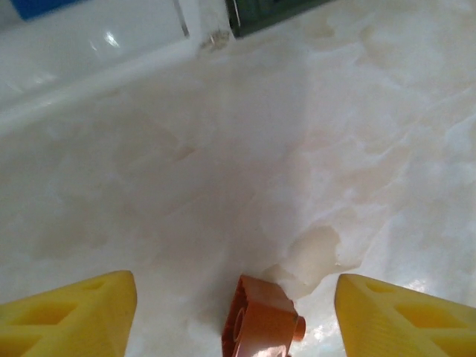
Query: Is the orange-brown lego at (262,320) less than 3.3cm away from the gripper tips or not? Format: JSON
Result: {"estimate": true}
